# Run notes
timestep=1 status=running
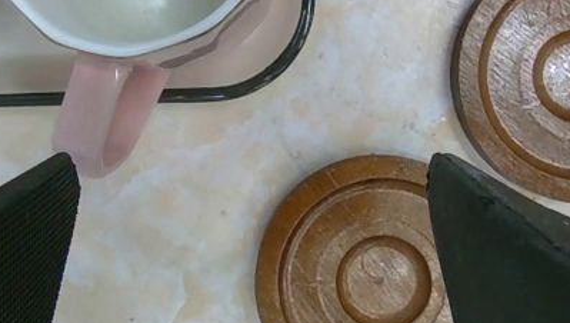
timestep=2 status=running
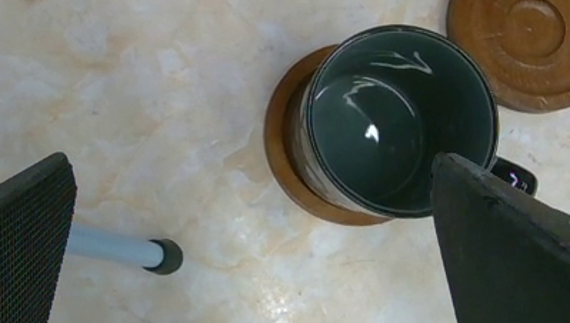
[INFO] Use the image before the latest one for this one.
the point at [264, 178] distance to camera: 28 cm
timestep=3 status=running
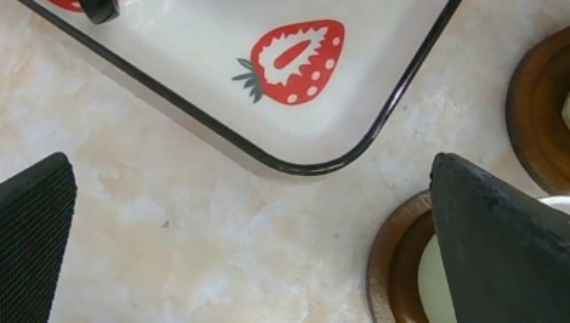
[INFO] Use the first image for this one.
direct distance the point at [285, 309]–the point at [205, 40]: 14 cm
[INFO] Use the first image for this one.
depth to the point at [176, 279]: 28 cm
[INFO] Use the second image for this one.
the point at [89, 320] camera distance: 35 cm
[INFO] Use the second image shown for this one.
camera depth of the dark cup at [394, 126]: 37 cm
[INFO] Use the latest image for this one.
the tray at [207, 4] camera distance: 35 cm
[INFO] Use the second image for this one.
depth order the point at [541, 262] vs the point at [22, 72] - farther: the point at [22, 72]
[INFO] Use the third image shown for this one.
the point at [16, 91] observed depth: 34 cm
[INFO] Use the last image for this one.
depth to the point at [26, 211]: 12 cm
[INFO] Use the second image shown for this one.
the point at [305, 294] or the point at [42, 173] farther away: the point at [305, 294]
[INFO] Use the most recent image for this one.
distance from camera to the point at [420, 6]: 36 cm
